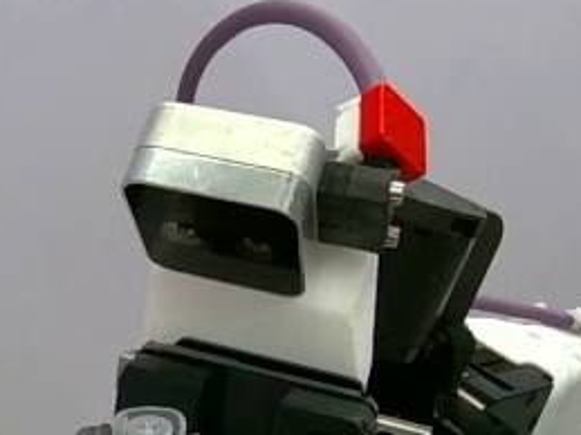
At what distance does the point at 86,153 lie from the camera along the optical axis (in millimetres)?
737

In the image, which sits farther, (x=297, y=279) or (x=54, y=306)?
(x=54, y=306)

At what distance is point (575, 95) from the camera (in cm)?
74.9

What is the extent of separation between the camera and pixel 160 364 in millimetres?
207

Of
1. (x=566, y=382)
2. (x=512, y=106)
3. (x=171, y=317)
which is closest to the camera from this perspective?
(x=171, y=317)

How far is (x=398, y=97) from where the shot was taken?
0.715 feet

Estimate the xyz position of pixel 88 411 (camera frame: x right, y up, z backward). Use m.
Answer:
(-0.184, -0.176, -0.777)

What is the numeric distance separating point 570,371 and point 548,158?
0.385 m

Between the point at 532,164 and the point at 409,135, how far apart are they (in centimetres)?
56.9

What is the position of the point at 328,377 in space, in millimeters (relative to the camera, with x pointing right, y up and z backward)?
(9, -40, -218)

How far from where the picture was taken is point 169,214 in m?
0.199

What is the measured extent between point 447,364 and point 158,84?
47.0cm

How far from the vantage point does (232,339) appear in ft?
0.728

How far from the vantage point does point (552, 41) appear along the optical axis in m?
0.741

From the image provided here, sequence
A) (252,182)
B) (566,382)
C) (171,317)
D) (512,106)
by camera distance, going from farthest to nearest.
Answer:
(512,106) → (566,382) → (171,317) → (252,182)

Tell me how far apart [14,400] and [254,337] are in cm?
61.7

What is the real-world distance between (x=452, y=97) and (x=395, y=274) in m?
0.487

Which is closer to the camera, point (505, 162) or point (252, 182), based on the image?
point (252, 182)

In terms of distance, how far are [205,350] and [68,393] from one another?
0.592 m

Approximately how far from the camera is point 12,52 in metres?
0.718

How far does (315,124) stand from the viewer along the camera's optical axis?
0.745m

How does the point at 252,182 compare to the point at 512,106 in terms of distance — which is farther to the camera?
the point at 512,106

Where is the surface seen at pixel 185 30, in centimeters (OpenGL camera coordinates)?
(-8.5, 14.6, -72.3)
